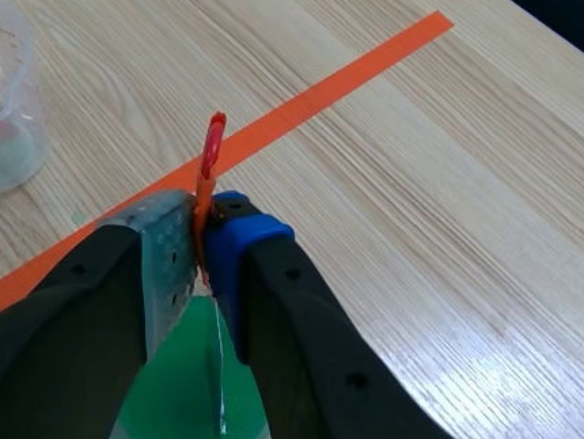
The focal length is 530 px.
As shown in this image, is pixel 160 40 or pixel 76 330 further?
pixel 160 40

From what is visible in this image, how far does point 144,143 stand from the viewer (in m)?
0.335

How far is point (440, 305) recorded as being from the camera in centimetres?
31.3

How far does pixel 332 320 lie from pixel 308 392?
0.55 inches

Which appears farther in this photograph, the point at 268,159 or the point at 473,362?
the point at 268,159

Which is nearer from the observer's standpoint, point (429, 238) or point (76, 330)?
point (76, 330)

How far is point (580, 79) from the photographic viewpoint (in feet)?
1.328

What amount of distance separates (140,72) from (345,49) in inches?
5.89

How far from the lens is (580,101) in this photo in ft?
1.297

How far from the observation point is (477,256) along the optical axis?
33.0cm

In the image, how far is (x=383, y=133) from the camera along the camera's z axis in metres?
0.361

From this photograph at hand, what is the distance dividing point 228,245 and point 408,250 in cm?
23.4

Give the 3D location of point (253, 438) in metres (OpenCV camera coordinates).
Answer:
(-0.015, 0.086, 0.211)

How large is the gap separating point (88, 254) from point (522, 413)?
272 mm

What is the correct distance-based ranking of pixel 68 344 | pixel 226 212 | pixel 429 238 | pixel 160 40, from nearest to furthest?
pixel 68 344 < pixel 226 212 < pixel 429 238 < pixel 160 40

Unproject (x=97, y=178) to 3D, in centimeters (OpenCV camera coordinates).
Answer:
(-12.1, -2.5, 32.0)

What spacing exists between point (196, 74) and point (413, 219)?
0.579 ft

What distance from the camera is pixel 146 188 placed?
0.321 m

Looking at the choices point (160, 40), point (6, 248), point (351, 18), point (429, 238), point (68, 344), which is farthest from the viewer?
point (351, 18)

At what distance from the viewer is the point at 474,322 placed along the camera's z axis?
0.311m

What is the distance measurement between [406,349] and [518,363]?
6.2 centimetres

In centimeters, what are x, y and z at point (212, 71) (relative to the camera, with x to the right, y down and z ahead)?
(-5.6, -10.4, 36.7)

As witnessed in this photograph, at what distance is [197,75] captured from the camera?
364 millimetres
